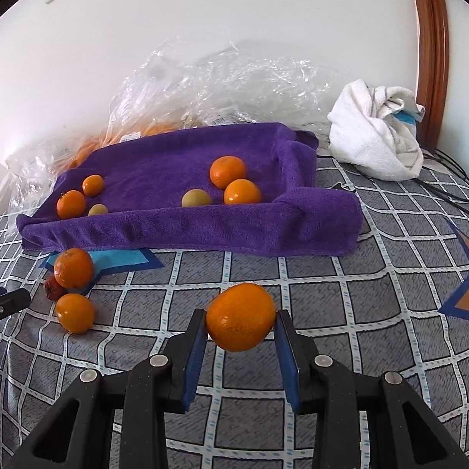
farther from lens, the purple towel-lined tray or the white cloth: the purple towel-lined tray
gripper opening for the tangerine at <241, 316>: 35mm
